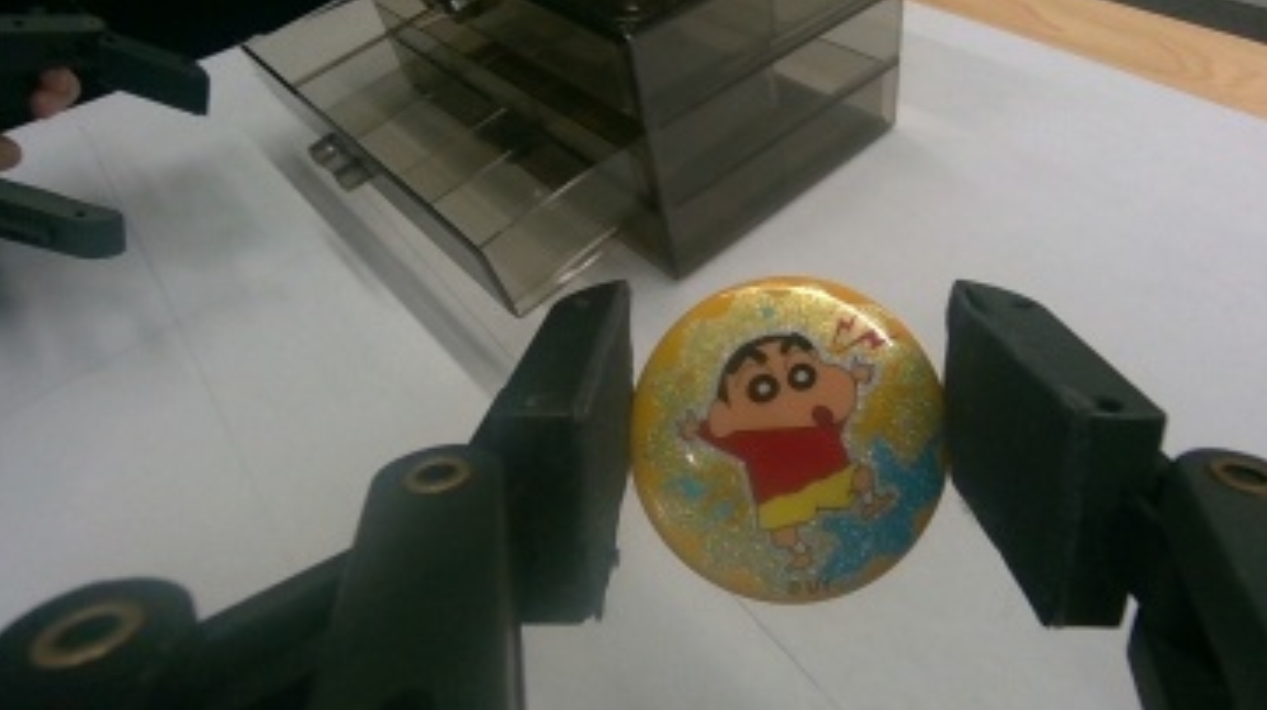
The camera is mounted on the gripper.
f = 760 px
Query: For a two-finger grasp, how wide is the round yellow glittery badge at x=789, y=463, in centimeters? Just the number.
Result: 3.7
